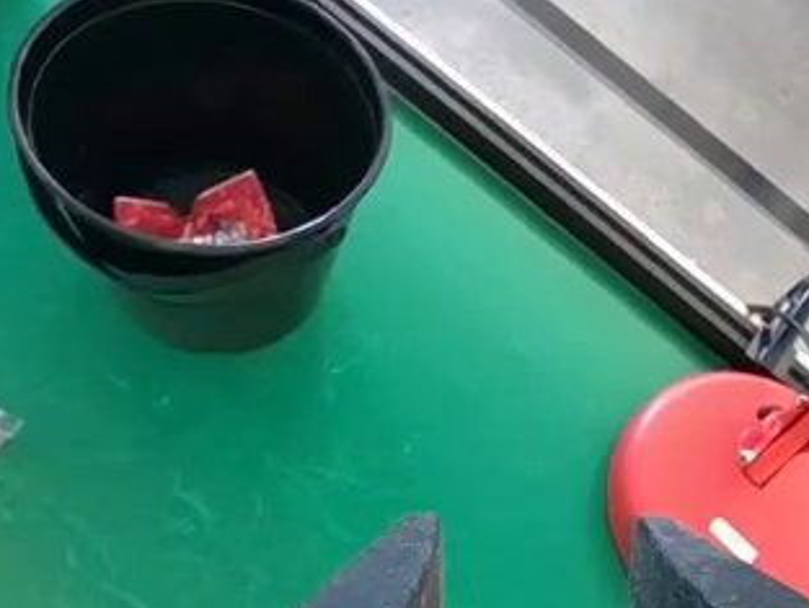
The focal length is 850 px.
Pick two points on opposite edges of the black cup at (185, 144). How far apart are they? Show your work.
Physical size ≈ 14.4 cm
Opposite edges: (15, 62), (347, 224)
Size in the image = sqrt((347 - 15)^2 + (224 - 62)^2) = 369 px
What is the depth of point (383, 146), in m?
0.343
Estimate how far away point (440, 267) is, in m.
0.470
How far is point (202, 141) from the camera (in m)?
0.433
